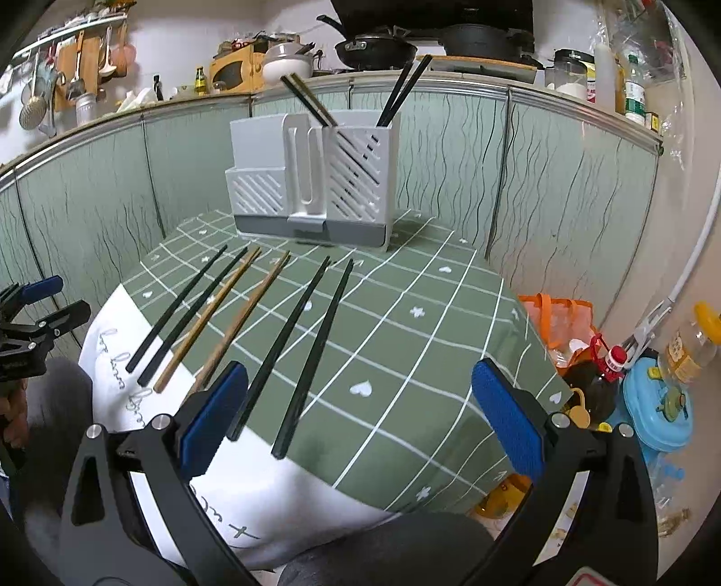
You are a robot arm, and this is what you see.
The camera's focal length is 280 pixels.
Input: Please identify which of point (356, 217) and point (413, 144) is nearest the camera.
A) point (356, 217) B) point (413, 144)
Output: A)
Input: Looking at this photo, what's the depth of point (505, 415)?
A) 27.0cm B) 7.8cm C) 14.5cm
Output: B)
Input: What's the range from the camera to point (518, 317)?
A) 53.9cm B) 25.5cm
Output: B)
Input: Less than 6cm from the camera: is that where point (409, 510) is?
A) No B) Yes
Output: A)
Input: what depth is point (288, 279) at
A) 15.1cm B) 130.0cm C) 63.5cm D) 31.0cm
Output: D)
Input: Point (344, 267) is how far from the camera?
A) 19.6cm B) 33.1cm
Output: B)
Input: how far is it point (344, 267) to point (505, 415)
A) 27.0cm B) 14.3cm
Output: A)
